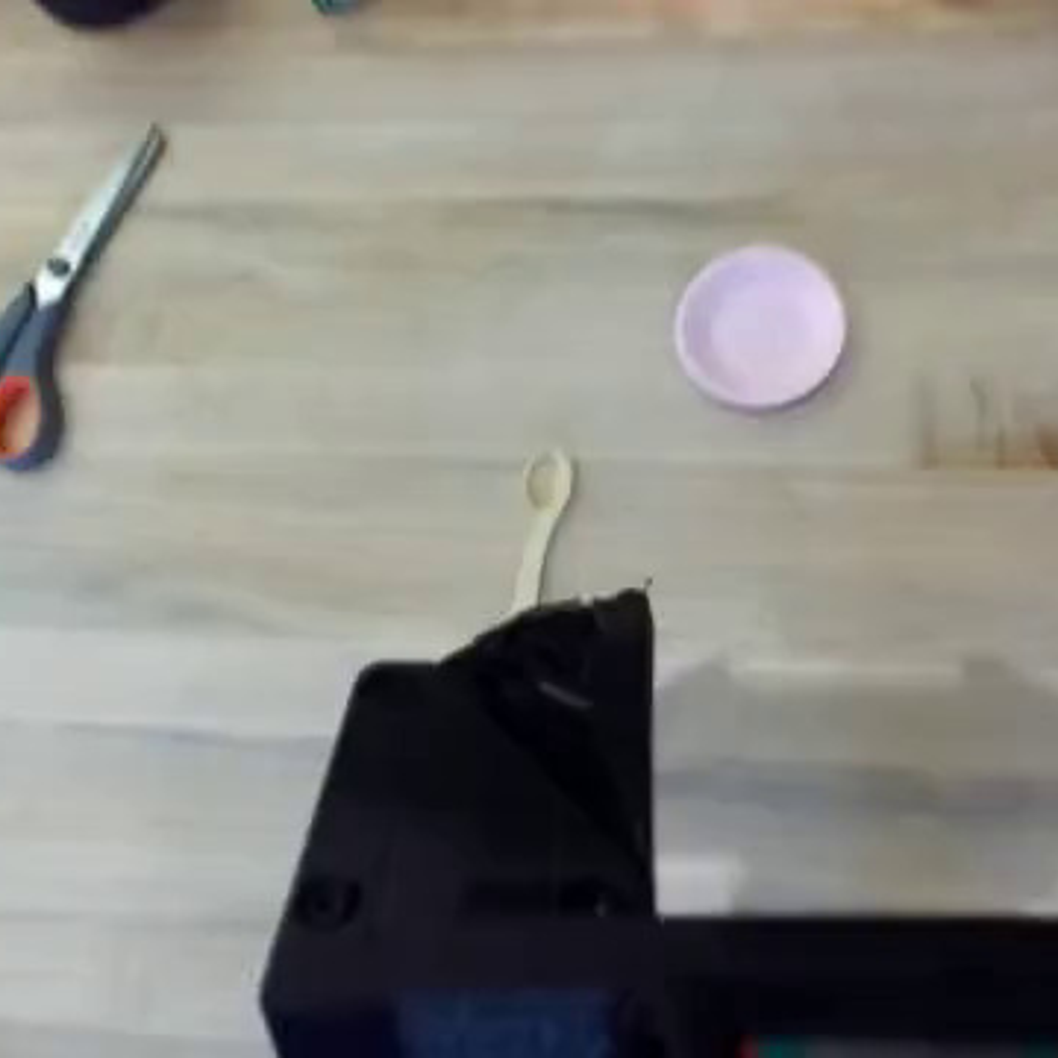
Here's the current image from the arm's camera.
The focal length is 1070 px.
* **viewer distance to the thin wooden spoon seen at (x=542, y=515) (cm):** 50
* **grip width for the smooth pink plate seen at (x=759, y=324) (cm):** 8
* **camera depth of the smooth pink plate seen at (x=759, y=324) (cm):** 50
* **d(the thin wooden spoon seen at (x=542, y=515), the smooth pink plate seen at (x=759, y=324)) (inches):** 5
